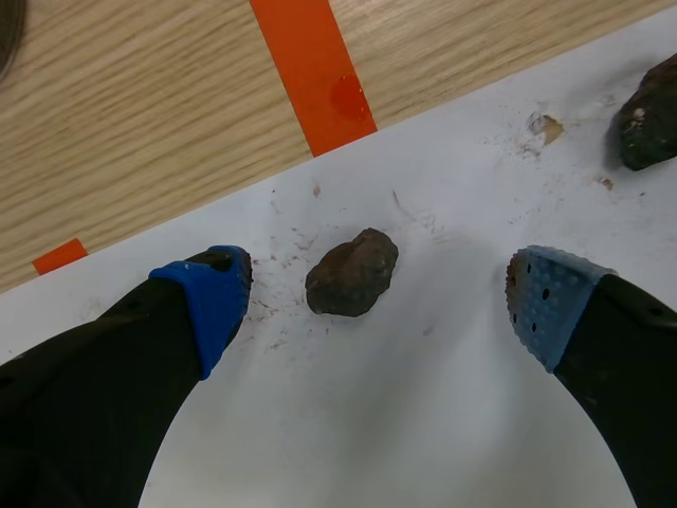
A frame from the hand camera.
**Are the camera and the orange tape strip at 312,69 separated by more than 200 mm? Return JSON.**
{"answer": false}

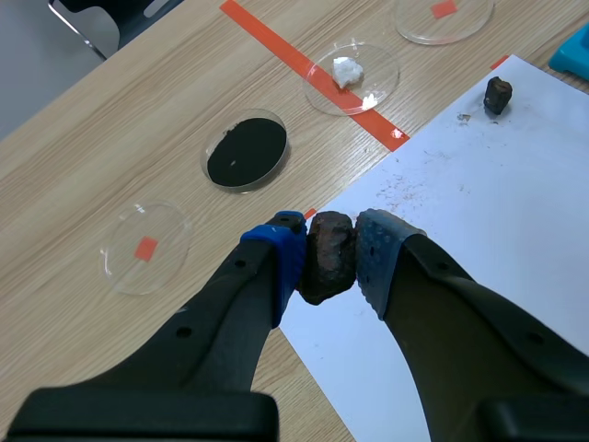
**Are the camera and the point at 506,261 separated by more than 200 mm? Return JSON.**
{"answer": true}

